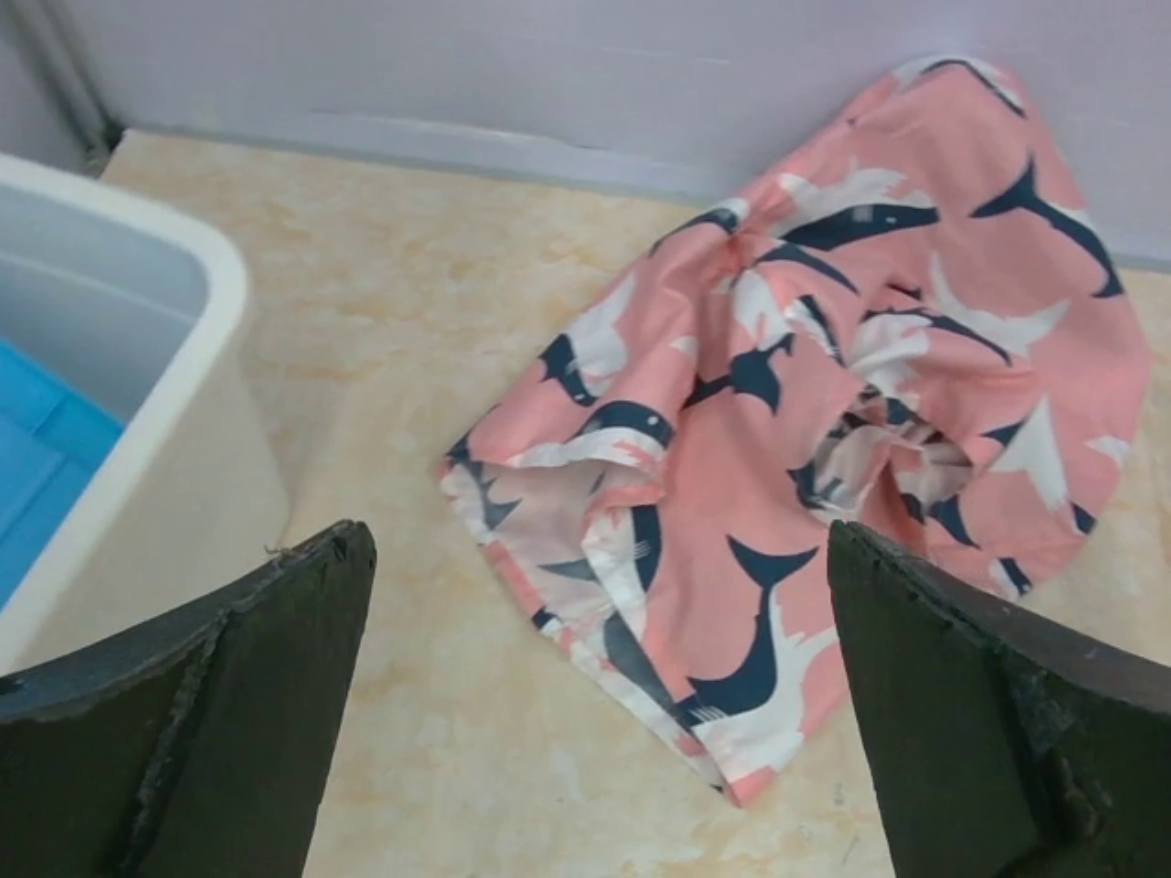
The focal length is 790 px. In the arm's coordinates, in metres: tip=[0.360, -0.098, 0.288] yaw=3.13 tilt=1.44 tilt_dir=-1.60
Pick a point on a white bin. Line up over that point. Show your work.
White bin: at (86, 273)
Where the gripper would land: (547, 781)
Error right in the image ≈ -0.210 m
Error up in the image ≈ 0.179 m
Image right, in the arm's axes = (cos(yaw), sin(yaw)) = (cos(3.13), sin(3.13)) = (-1.000, 0.012)
Image up, in the arm's axes = (-sin(yaw), cos(yaw)) = (-0.012, -1.000)
Move = error right * image right + error up * image up = -0.210 * (-1.000, 0.012) + 0.179 * (-0.012, -1.000) = (0.208, -0.182) m
Goal = tip + move = (0.360, -0.098) + (0.208, -0.182) = (0.568, -0.280) m
Length of the move = sqrt(0.208^2 + (-0.182)^2) = 0.276 m
Lined up already (within 0.02 m)? 0.276 >= 0.02, so no
